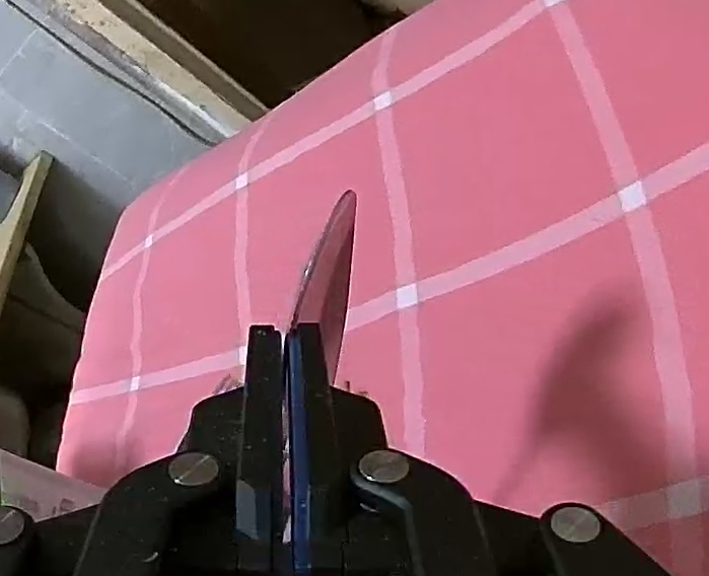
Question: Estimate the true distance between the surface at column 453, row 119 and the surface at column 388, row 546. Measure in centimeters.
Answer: 22.1 cm or so.

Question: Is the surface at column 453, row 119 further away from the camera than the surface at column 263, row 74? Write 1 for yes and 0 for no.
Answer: 0

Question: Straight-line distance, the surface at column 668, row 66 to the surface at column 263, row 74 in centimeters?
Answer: Around 76.3 cm.

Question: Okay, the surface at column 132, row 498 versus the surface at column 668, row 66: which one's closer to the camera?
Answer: The surface at column 132, row 498 is closer to the camera.

